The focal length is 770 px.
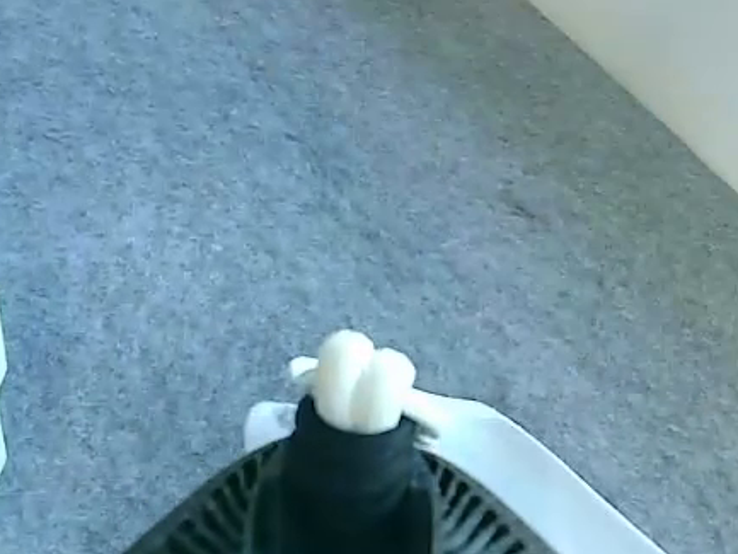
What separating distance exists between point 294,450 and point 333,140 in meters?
0.344

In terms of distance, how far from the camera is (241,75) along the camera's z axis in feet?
1.508

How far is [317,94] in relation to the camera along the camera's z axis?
0.470 m

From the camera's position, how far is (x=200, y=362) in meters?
0.318

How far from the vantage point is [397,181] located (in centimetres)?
43.5

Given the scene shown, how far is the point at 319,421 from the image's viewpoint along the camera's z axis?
4.50 inches

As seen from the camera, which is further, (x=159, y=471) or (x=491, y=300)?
(x=491, y=300)

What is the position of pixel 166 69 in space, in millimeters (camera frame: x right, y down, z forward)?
(-114, -117, 443)

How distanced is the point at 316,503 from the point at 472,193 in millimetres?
352

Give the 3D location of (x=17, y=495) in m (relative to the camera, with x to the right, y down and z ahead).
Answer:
(-0.119, 0.074, 0.262)

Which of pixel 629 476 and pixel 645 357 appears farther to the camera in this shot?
pixel 645 357

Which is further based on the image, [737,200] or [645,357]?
[737,200]

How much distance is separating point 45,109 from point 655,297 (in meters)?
0.337

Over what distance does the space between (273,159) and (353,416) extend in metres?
0.320

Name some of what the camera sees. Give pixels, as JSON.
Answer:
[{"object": "pouch", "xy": [578, 551]}]

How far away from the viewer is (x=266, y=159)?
41.5 cm

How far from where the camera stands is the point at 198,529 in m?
0.100

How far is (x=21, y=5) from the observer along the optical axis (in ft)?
1.471
